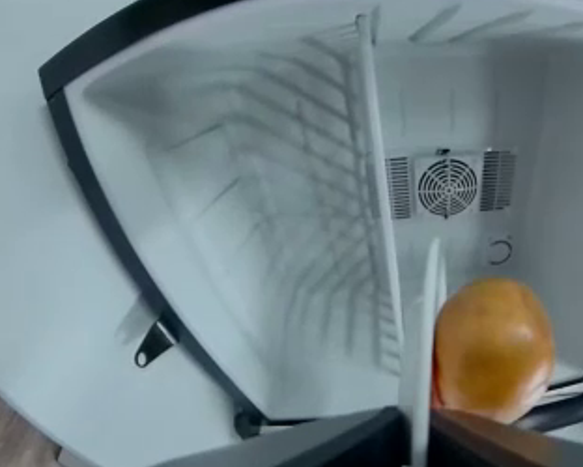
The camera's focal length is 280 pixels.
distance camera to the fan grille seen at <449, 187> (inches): 12.7
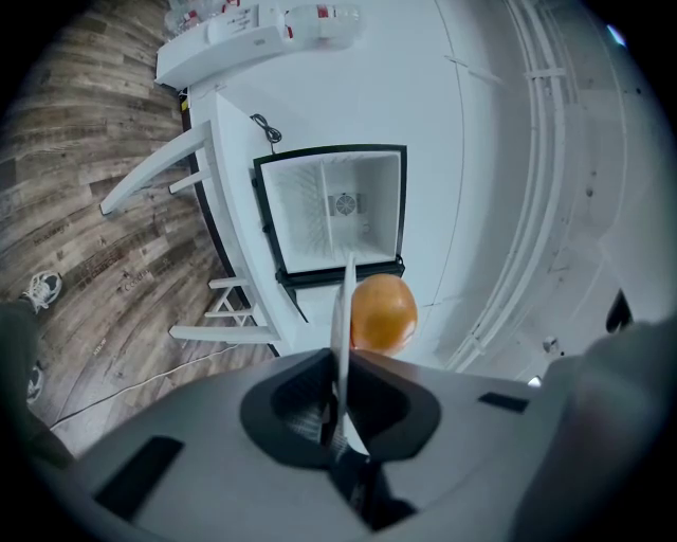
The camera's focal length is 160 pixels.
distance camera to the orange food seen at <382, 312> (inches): 5.7
